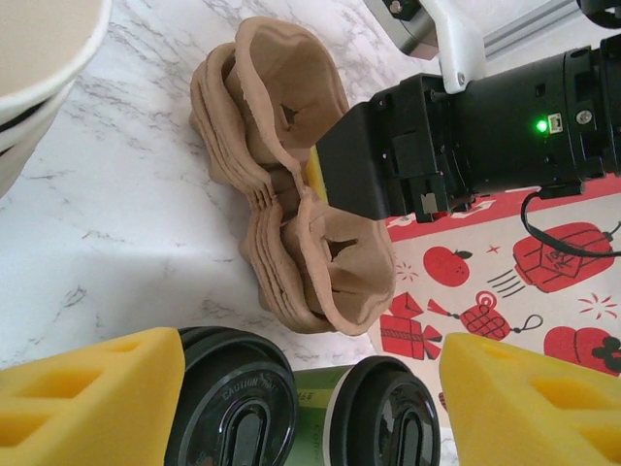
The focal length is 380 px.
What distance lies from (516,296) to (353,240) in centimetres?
13.3

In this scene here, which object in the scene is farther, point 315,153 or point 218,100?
point 218,100

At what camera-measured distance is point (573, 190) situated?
0.538ft

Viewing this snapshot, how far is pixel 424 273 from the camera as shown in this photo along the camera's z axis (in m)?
0.333

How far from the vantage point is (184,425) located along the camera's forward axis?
156mm

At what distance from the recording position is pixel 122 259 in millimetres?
238

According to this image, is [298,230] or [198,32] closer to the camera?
[298,230]

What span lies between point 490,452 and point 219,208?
0.850 feet

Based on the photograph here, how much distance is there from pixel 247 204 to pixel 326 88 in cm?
11.2

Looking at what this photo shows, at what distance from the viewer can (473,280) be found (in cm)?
30.7

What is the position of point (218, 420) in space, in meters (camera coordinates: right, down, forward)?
(-0.040, 0.084, 0.166)

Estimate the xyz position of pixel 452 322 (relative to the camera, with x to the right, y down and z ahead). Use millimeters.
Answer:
(127, 81, 335)

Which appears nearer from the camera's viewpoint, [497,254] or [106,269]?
[106,269]

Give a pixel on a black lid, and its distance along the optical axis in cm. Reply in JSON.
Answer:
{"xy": [393, 420], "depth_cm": 20.3}

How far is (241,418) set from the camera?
17.5 cm

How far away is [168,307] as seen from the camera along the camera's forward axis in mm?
253

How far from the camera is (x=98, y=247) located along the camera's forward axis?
23.0 cm

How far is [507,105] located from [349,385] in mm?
158
